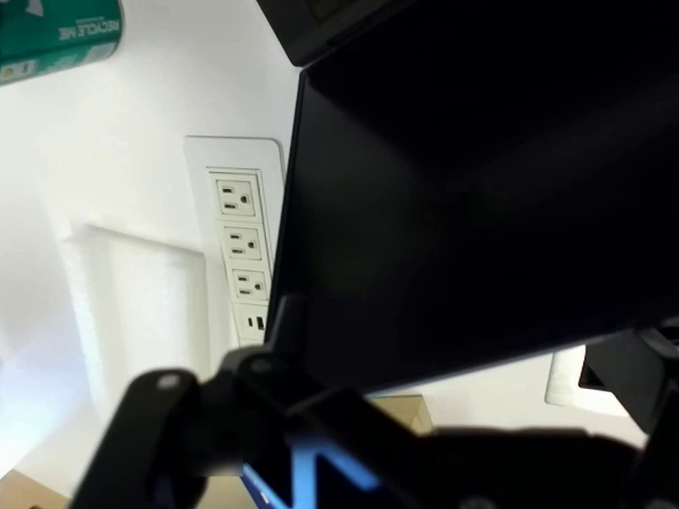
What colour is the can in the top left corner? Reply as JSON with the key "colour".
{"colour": "green"}

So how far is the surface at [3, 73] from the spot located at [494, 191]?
25.7 cm

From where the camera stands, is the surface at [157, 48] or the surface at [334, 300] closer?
The surface at [334, 300]

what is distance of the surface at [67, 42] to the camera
30.1 cm

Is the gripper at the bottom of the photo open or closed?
The gripper appears to be open.

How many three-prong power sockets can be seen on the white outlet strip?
There are three power sockets on the strip.

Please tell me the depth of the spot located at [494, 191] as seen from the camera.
17.6 cm

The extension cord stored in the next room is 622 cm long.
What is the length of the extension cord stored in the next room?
622 cm

